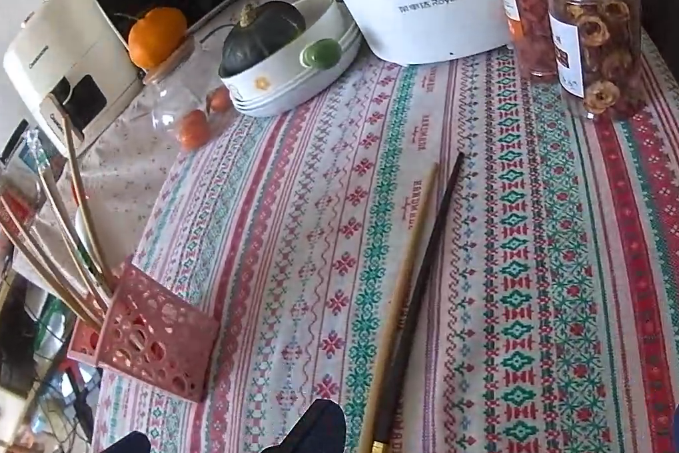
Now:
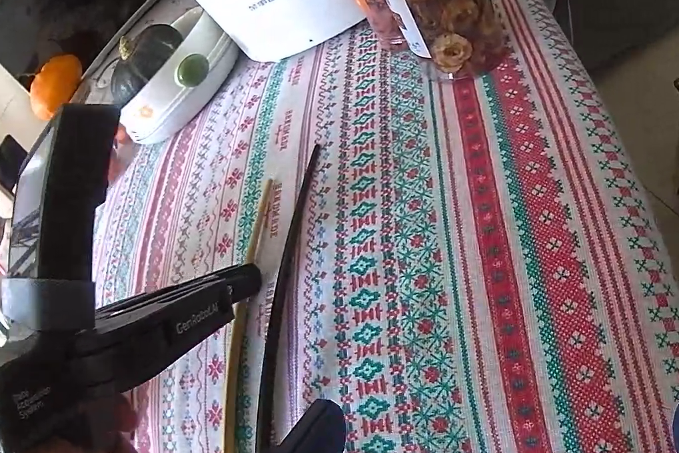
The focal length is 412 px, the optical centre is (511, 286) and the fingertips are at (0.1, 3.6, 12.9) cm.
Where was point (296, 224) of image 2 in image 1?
[440, 221]
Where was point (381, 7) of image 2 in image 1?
[535, 40]
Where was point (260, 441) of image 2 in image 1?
[383, 419]
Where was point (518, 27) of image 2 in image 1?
[651, 84]
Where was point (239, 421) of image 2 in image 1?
[358, 397]
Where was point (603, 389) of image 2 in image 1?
out of view
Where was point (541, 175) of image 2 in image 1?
[677, 217]
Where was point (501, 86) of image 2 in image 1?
[639, 134]
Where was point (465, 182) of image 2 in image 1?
[612, 212]
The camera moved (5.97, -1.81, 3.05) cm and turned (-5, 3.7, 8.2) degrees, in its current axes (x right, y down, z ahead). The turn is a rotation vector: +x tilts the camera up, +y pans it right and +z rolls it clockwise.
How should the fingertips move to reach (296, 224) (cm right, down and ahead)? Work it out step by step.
Match in image 1: (440, 221)
Lens distortion: too large to triangulate
Depth by eye ≈ 21.7 cm
Right of the camera ≈ -12.7 cm
Down from the camera ≈ -3.7 cm
From the fingertips = (right, down, depth) - fingertips = (-12.7, -3.7, 21.7) - (0.1, 3.6, 12.9) = (-12.8, -7.3, 8.8) cm
Would the fingertips close on that exact spot? no
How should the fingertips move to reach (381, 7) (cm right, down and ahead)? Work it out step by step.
Match in image 1: (535, 40)
Lens distortion: too large to triangulate
Depth by eye ≈ 21.7 cm
Right of the camera ≈ -8.6 cm
Down from the camera ≈ -18.6 cm
From the fingertips = (right, down, depth) - fingertips = (-8.6, -18.6, 21.7) - (0.1, 3.6, 12.9) = (-8.7, -22.2, 8.8) cm
Would the fingertips close on that exact spot? no
